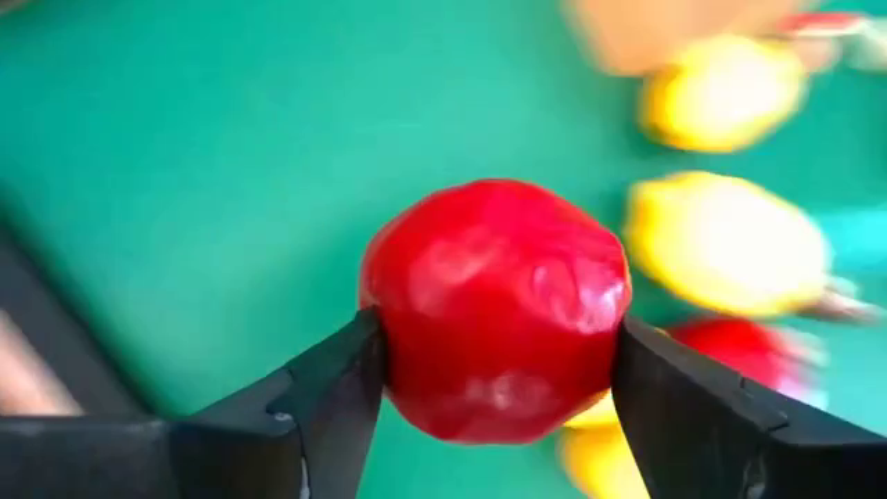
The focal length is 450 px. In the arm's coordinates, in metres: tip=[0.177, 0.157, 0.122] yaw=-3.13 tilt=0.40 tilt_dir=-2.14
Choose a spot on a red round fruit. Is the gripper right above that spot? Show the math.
Red round fruit: at (495, 308)
Spot straight below the gripper: (489, 332)
Error right in the image ≈ -0.006 m
Error up in the image ≈ 0.009 m
Image right, in the arm's axes = (cos(yaw), sin(yaw)) = (cos(-3.13), sin(-3.13)) = (-1.000, -0.012)
Image up, in the arm's axes = (-sin(yaw), cos(yaw)) = (0.012, -1.000)
Move = error right × image right + error up × image up = -0.006 × (-1.000, -0.012) + 0.009 × (0.012, -1.000) = (0.006, -0.009) m
Goal = tip + move = (0.177, 0.157) + (0.006, -0.009) = (0.183, 0.148) m
Distance to move = √(0.006² + (-0.009)²) = 0.011 m
Lined up (within 0.02 m)? 0.011 < 0.02, so yes
